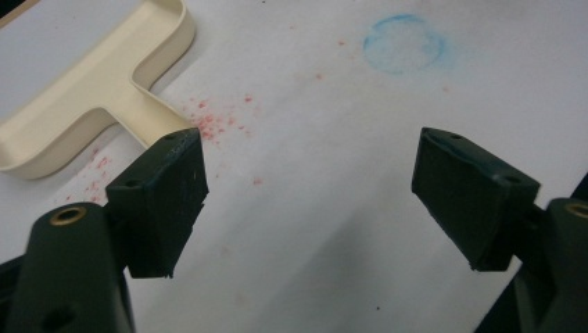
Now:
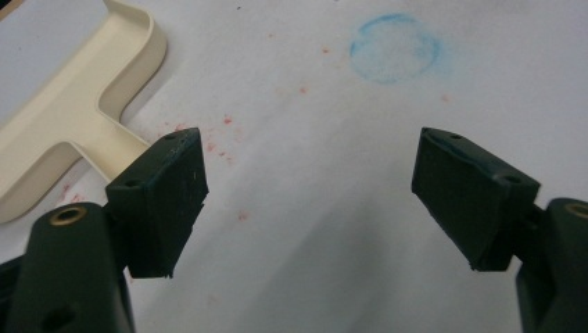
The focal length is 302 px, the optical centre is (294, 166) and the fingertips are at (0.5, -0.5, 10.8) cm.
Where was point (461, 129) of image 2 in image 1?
[458, 116]
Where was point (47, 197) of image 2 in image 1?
[78, 158]
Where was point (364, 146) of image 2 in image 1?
[370, 126]
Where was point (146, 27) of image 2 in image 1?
[178, 13]
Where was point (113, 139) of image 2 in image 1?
[146, 107]
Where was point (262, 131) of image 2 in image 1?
[279, 109]
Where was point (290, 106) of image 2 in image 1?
[306, 89]
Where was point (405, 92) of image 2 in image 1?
[411, 82]
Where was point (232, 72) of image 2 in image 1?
[254, 58]
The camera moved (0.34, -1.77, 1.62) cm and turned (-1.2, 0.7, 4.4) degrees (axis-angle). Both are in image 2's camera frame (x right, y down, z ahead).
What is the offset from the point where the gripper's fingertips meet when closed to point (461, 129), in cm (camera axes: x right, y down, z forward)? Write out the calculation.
In image 1: (458, 116)
Lens distortion: small
With the camera's turn undone = (458, 116) rotated by (1.2, -0.7, -4.4) degrees = (449, 98)
Shift in y = 98 - 129 = -31 px
Pixels from centre = 98 - 166 = -68 px
Depth = (focal length * move down - pixels from centre * move ahead) / shift = (302 * (-1.77) - (-68) * 1.62) / (-31) = (-534.54 - (-110.16)) / (-31) = -424.38 / (-31) = 13.7 cm
Right of the camera = (x - centre x) * depth / focal length = (461 - 294) * 13.7 / 302 = 7.6 cm
Down from the camera = (y - centre y) * depth / focal length = (129 - 166) * 13.7 / 302 = -1.7 cm
From the fingertips = (right, down, depth) - fingertips = (7.6, -1.7, 13.7) - (0.5, -0.5, 10.8) = (7.1, -1.2, 2.9) cm
Between the fingers? no
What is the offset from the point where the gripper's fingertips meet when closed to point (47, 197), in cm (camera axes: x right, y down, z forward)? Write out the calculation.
In image 1: (78, 158)
Lens distortion: small
With the camera's turn undone = (78, 158) rotated by (1.2, -0.7, -4.4) degrees = (72, 168)
Shift in y = 168 - 197 = -29 px
Pixels from centre = 168 - 166 = 2 px
Depth = (focal length * move down - pixels from centre * move ahead) / shift = (302 * (-1.77) - 2 * 1.62) / (-29) = (-534.54 - 3.24) / (-29) = -537.78 / (-29) = 18.5 cm
Right of the camera: about -15.3 cm
Down from the camera: about 1.9 cm
From the fingertips = (right, down, depth) - fingertips = (-15.3, 1.9, 18.5) - (0.5, -0.5, 10.8) = (-15.8, 2.4, 7.7) cm
Between the fingers? no
